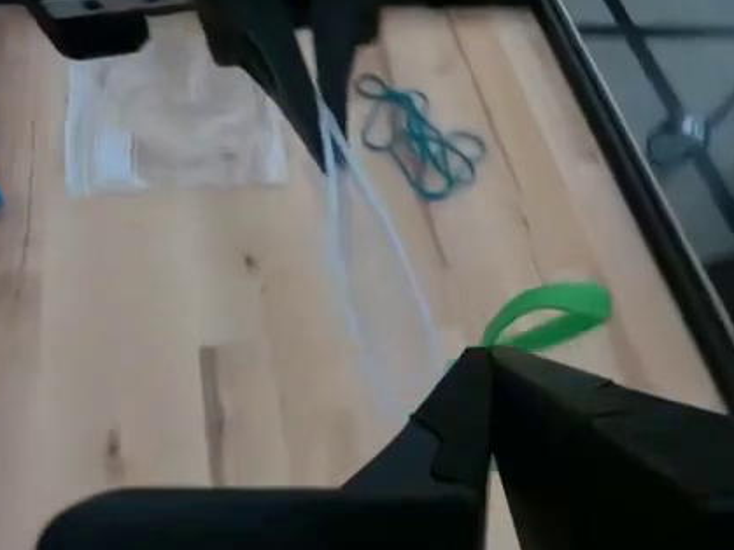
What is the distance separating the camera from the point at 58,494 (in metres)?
0.329

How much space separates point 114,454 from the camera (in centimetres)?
34.2

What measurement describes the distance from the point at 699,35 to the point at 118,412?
216.1 centimetres

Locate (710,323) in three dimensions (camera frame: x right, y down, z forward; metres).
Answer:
(0.265, 0.037, 0.411)

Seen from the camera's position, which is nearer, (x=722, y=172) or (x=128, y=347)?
(x=128, y=347)

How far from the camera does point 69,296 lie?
15.14 inches

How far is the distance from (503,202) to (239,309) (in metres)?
0.225

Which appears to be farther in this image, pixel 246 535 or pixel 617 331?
pixel 617 331

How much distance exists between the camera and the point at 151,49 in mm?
495

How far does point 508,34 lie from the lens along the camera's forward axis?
56.5 centimetres

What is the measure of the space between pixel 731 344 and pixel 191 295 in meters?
0.394

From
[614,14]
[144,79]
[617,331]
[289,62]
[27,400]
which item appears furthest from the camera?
[614,14]

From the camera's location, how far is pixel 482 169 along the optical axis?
1.559 feet

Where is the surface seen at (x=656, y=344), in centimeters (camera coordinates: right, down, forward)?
(22.1, 5.3, 41.3)

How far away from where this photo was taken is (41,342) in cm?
36.9

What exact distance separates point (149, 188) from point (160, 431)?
178 mm

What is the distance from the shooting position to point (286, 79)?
0.200 m
